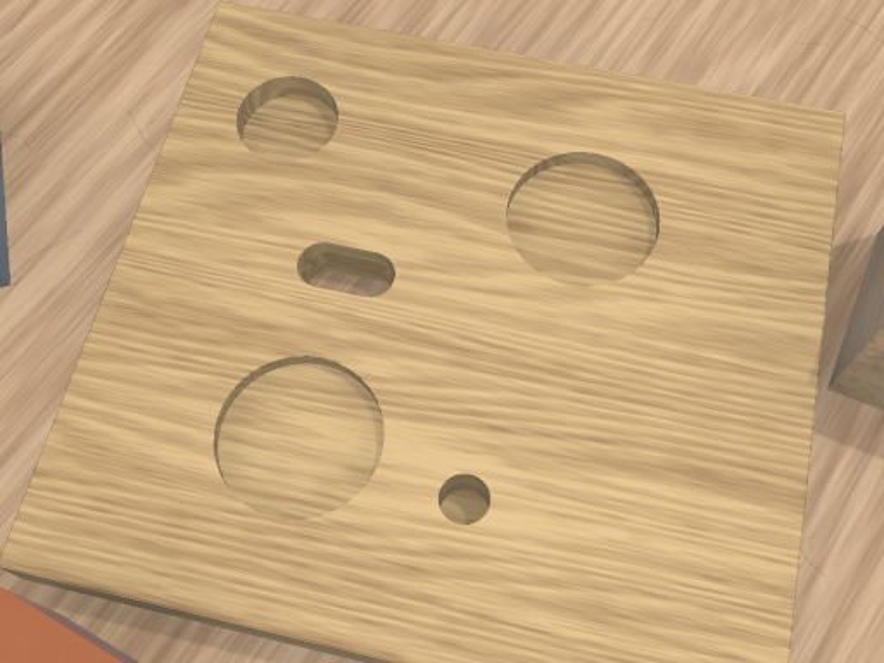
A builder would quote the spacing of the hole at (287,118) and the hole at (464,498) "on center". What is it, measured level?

4.4 inches

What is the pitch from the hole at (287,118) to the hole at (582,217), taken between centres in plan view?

3.2 inches

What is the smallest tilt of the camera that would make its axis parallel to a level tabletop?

67°

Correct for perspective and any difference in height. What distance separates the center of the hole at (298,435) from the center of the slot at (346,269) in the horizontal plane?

1.7 inches

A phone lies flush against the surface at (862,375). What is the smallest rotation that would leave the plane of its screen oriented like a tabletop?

90°

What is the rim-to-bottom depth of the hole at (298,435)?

0.2 inches

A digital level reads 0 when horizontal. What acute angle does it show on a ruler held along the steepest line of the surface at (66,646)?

0°

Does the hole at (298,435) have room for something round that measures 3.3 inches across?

no

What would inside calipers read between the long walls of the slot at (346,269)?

0.5 inches

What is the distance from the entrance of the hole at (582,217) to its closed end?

0.2 inches

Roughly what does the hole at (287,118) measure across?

1.1 inches

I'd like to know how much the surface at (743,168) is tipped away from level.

0°

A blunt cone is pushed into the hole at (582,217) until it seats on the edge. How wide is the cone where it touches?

1.5 inches

